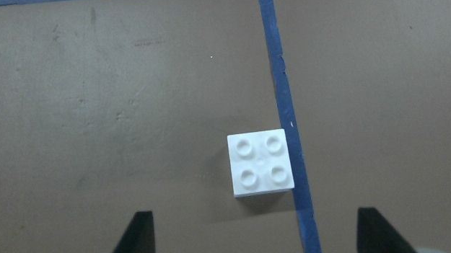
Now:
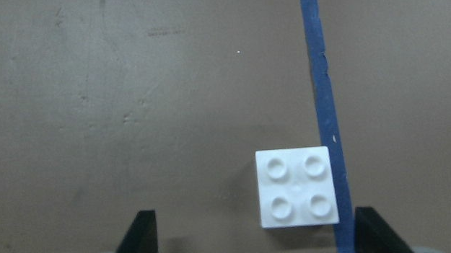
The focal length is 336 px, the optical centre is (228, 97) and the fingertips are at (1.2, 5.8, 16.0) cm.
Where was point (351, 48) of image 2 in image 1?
[303, 51]
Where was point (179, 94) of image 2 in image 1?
[163, 93]
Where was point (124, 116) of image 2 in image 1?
[117, 114]
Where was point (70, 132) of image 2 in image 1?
[71, 129]
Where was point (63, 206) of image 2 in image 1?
[68, 191]
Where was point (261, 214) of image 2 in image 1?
[233, 185]
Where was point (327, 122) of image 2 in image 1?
[286, 111]
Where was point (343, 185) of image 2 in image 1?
[300, 161]
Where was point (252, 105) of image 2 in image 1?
[224, 100]
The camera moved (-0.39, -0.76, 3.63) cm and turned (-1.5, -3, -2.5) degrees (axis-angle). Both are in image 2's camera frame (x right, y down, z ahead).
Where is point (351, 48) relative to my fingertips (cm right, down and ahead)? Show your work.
In image 1: (303, 51)
Lens distortion: small
With the camera's turn undone = (303, 51) rotated by (1.5, 3, 2.5) degrees = (324, 45)
Disparity in x = 324 - 351 = -27 px
Pixels from centre = 324 - 228 = 96 px
Depth = (focal length · move right - pixels from centre · move ahead) / disparity = (336 · (-0.39) - 96 · 3.63) / (-27) = (-131.04 - 348.48) / (-27) = -479.52 / (-27) = 17.8 cm
Right of the camera = (x - centre x) · depth / focal length = (351 - 228) · 17.8 / 336 = 6.5 cm
Down from the camera = (y - centre y) · depth / focal length = (48 - 97) · 17.8 / 336 = -2.6 cm
Offset = (right, down, depth) - fingertips = (6.5, -2.6, 17.8) - (1.2, 5.8, 16.0) = (5.3, -8.4, 1.8) cm
Between the fingers? no
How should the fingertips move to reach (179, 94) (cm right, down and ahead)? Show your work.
In image 1: (163, 93)
Lens distortion: small
With the camera's turn undone = (163, 93) rotated by (1.5, 3, 2.5) degrees = (181, 82)
Disparity in y = 82 - 94 = -12 px
Pixels from centre = 82 - 97 = -15 px
Depth = (focal length · move down - pixels from centre · move ahead) / disparity = (336 · (-0.76) - (-15) · 3.63) / (-12) = (-255.36 - (-54.45)) / (-12) = -200.91 / (-12) = 16.7 cm
Right of the camera = (x - centre x) · depth / focal length = (179 - 228) · 16.7 / 336 = -2.4 cm
Down from the camera = (y - centre y) · depth / focal length = (94 - 97) · 16.7 / 336 = -0.1 cm
Offset = (right, down, depth) - fingertips = (-2.4, -0.1, 16.7) - (1.2, 5.8, 16.0) = (-3.6, -5.9, 0.7) cm
Between the fingers? no
